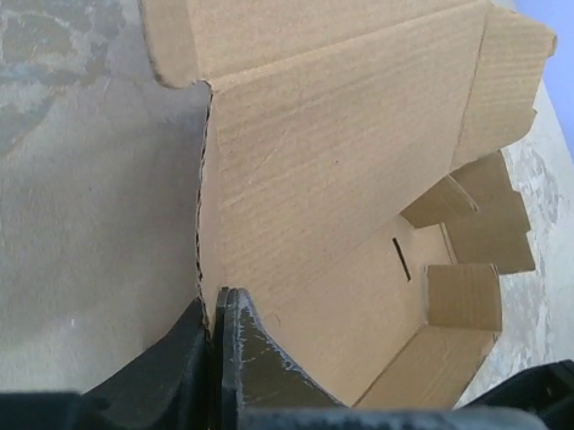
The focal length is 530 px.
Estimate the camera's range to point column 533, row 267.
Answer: 0.355 m
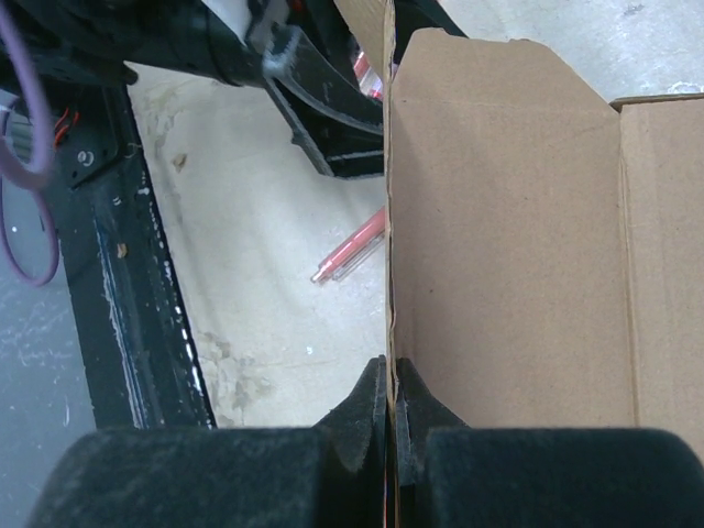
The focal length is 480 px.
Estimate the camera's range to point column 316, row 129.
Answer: 0.242 m
